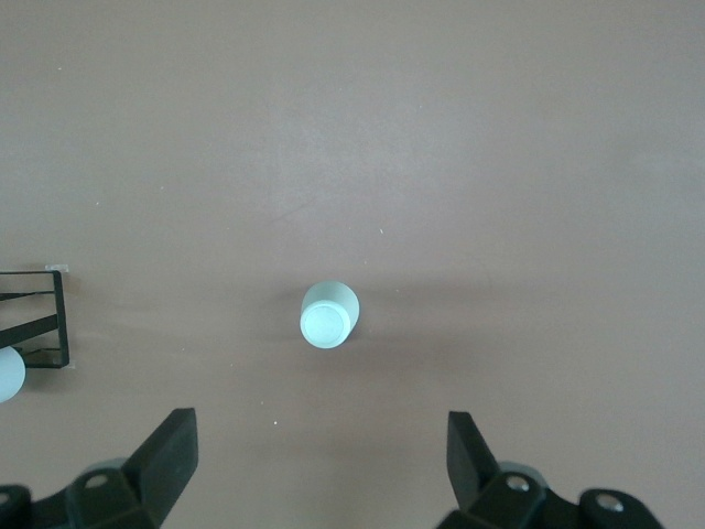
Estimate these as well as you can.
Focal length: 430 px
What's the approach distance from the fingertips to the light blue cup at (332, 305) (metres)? 0.315 meters
